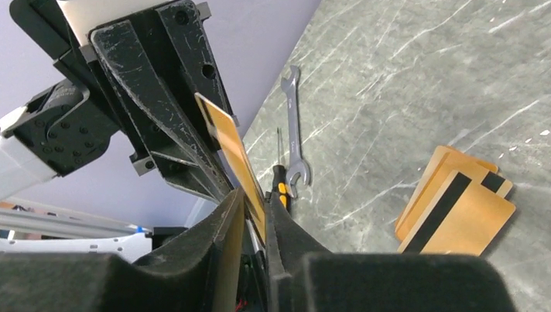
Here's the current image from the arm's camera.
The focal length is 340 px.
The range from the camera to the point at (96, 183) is 67 centimeters.
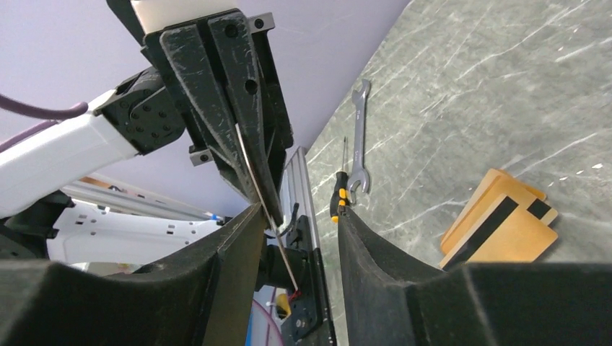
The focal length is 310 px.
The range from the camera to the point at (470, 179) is 30 centimeters.
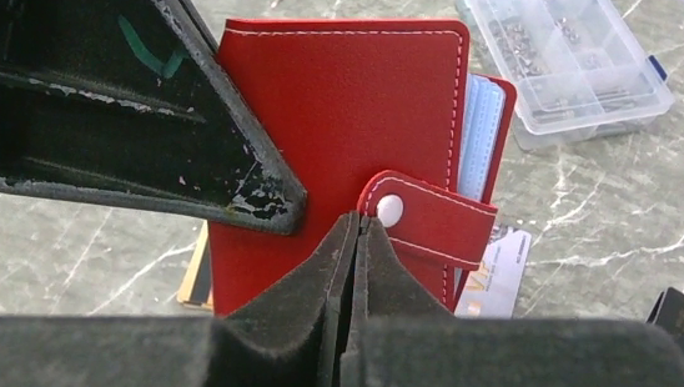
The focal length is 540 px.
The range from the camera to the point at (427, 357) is 3 centimeters.
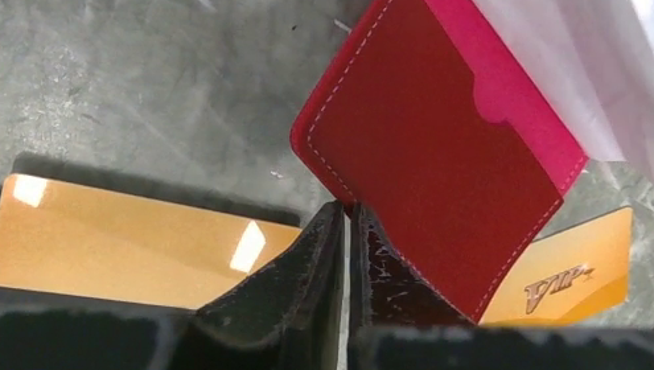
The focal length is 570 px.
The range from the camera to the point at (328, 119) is 15 centimeters.
